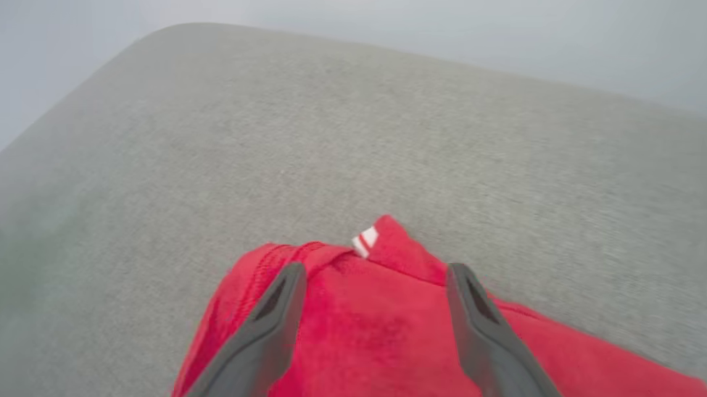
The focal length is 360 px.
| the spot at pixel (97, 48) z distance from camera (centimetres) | 82 |
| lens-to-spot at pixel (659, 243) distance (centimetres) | 19 |
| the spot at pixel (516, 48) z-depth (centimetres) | 47 |
